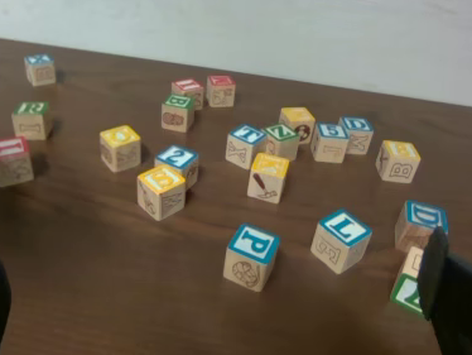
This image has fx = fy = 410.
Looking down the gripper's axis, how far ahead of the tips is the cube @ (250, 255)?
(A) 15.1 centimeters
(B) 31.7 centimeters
(A)

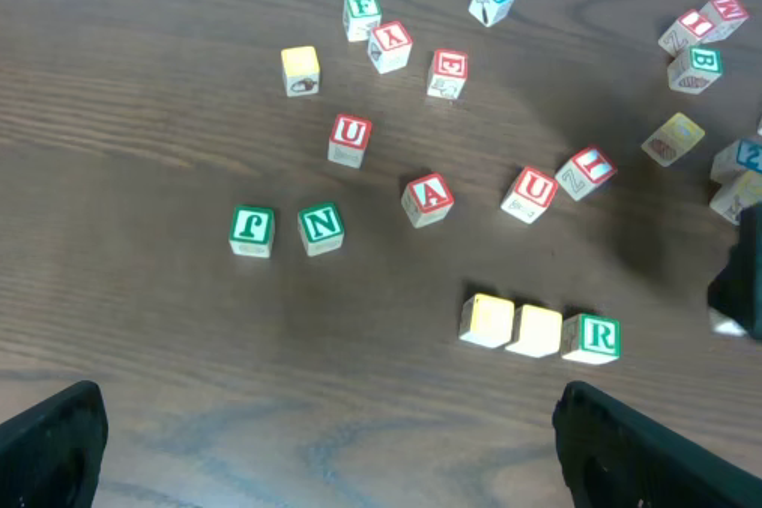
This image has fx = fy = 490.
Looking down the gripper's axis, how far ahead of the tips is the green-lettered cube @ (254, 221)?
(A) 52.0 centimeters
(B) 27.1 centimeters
(B)

